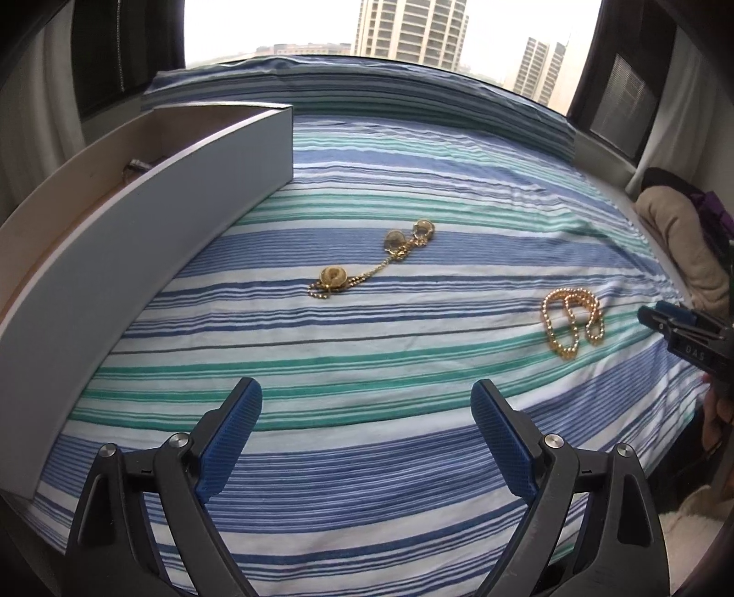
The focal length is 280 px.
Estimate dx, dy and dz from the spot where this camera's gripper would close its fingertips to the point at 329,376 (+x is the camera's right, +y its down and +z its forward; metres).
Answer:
(-0.023, 0.013, 0.053)

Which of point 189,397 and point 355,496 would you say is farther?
point 189,397

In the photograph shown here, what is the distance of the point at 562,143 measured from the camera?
59.0 cm

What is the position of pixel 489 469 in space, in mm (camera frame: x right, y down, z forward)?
(83, 109, 152)

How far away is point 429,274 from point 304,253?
0.11 m

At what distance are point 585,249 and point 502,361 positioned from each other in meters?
0.29

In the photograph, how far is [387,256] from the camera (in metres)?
0.26

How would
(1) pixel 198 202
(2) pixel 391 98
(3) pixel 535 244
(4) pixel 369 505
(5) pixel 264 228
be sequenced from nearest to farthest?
(4) pixel 369 505
(1) pixel 198 202
(5) pixel 264 228
(3) pixel 535 244
(2) pixel 391 98

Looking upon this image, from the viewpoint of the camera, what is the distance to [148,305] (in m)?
0.19

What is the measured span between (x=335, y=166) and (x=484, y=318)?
274 millimetres

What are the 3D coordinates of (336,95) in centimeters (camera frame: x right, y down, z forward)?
(-6.1, -44.7, 48.6)

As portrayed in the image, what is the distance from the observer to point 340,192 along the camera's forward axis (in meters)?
0.31

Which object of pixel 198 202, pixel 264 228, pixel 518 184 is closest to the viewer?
pixel 198 202

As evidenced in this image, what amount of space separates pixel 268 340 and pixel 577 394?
26.2 centimetres

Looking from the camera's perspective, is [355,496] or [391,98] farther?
[391,98]

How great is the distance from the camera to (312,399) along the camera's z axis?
172mm

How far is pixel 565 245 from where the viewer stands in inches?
12.78

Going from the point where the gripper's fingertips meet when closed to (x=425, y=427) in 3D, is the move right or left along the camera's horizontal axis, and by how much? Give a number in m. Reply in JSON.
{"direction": "right", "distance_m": 0.039}

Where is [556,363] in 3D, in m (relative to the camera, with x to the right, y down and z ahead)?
(0.172, 0.053, 0.207)

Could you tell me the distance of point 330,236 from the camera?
26.6 centimetres

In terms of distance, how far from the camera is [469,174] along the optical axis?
0.40 m

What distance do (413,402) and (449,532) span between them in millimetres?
93

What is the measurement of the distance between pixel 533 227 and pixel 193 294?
1.355 feet

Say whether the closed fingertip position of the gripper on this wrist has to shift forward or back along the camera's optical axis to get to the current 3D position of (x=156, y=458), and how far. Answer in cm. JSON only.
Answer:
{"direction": "back", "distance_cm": 7.5}

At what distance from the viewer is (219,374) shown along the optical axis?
17.2 centimetres

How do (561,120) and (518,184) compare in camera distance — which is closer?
(518,184)

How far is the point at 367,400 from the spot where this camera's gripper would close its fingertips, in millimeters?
53
